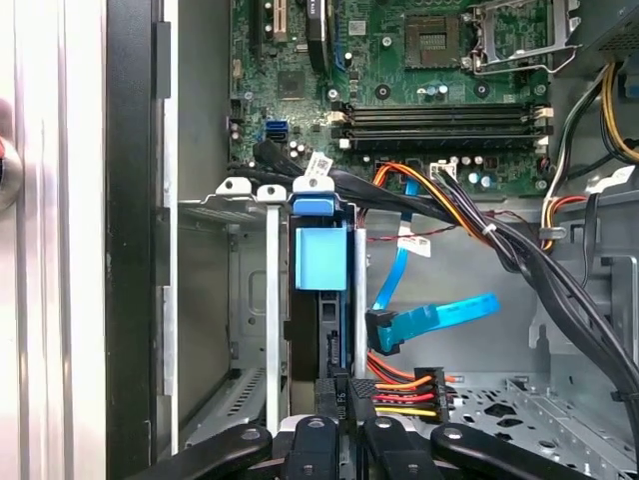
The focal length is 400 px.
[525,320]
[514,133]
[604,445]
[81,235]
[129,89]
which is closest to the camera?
[129,89]

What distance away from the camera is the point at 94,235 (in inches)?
13.40

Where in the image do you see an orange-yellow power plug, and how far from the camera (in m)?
(408, 385), 0.175 m

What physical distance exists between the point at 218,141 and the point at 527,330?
0.278 metres

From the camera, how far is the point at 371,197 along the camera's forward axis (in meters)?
0.243

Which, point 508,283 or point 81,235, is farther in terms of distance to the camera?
point 81,235

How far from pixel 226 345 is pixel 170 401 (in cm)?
14.5

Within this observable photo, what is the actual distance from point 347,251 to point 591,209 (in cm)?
16.2

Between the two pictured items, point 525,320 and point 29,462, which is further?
point 29,462

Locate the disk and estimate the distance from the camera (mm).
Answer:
[322, 259], 167 mm

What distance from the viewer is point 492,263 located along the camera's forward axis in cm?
31.7

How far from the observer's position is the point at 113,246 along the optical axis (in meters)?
0.155

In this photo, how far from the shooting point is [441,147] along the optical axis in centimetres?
29.1

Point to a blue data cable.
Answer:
[439,317]

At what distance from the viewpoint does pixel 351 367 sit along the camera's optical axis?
179 millimetres

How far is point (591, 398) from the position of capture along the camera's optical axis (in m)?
0.255

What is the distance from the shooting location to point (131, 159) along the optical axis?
6.12 inches

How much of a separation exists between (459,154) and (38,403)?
0.409 metres

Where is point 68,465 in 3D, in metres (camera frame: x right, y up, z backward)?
(-0.217, -0.192, -0.341)

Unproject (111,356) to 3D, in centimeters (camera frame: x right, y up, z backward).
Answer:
(-8.1, -4.4, -15.5)
